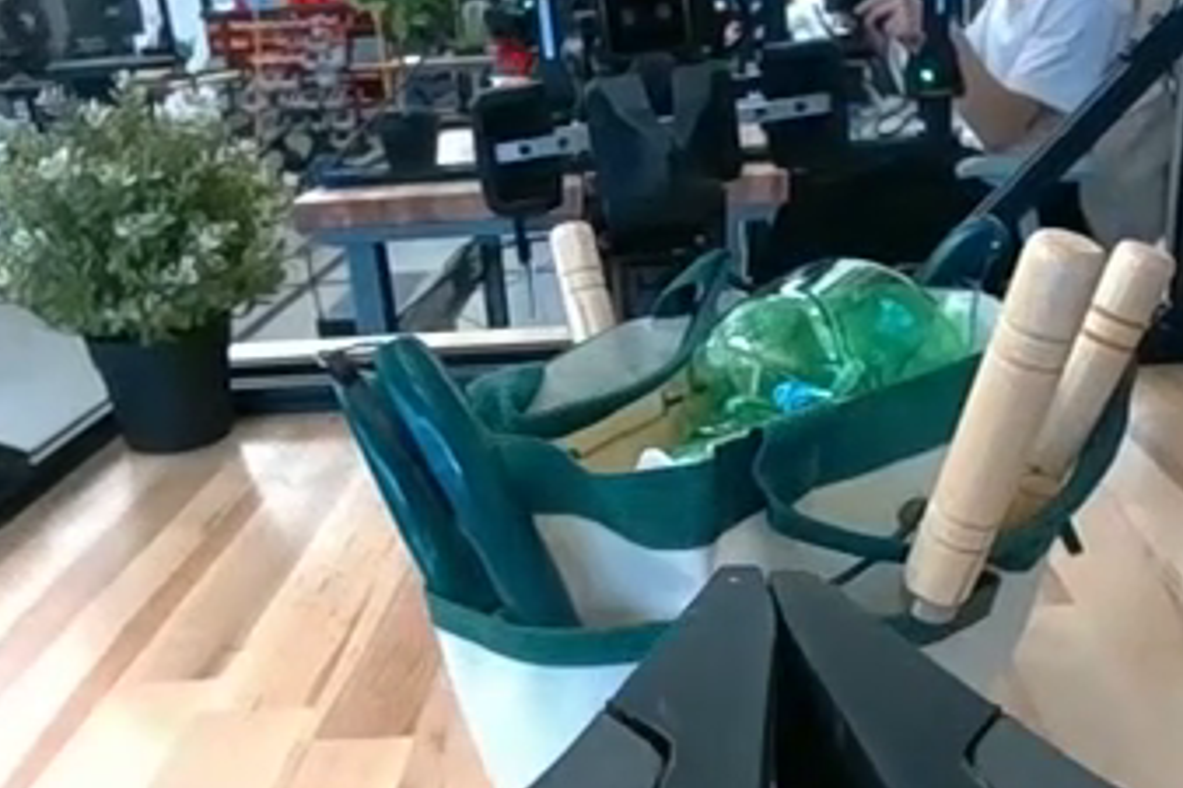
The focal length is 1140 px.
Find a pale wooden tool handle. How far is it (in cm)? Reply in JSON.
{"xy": [967, 548], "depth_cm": 27.0}
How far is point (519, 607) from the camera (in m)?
0.279
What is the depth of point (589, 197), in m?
0.569
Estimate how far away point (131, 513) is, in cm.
57.3
